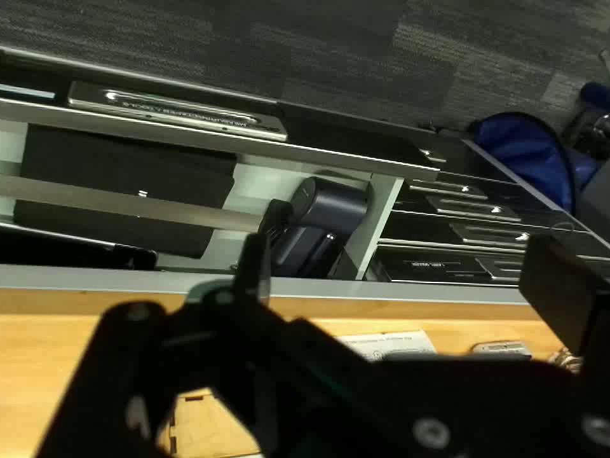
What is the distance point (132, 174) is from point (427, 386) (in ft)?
1.605

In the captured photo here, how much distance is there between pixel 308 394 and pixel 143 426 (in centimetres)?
2.9

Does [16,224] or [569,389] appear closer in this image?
[569,389]

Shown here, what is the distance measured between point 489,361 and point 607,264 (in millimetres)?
1091

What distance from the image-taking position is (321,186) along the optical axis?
1.974 ft

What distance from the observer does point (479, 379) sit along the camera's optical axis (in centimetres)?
8.9

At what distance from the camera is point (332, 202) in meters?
0.607

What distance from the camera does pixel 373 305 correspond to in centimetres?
64.2

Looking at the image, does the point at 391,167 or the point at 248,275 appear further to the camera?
the point at 391,167

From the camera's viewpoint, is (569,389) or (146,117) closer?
(569,389)

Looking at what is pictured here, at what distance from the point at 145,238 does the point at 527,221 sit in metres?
0.882

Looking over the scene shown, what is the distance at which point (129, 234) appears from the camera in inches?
22.04

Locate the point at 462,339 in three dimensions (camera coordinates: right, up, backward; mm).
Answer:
(241, -169, -711)

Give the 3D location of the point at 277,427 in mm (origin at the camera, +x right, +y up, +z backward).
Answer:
(-6, -42, -98)

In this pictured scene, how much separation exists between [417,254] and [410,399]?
29.34 inches

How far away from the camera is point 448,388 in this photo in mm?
86

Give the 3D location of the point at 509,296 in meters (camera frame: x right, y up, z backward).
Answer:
(0.339, -0.111, -0.766)

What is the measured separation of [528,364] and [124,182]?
1.625ft

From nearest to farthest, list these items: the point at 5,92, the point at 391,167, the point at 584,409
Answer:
the point at 584,409 < the point at 5,92 < the point at 391,167

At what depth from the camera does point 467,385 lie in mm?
87

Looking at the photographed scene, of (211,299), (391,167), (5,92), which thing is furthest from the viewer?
(391,167)

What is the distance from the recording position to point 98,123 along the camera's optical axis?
1.553ft

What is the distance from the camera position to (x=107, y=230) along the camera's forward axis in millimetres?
549
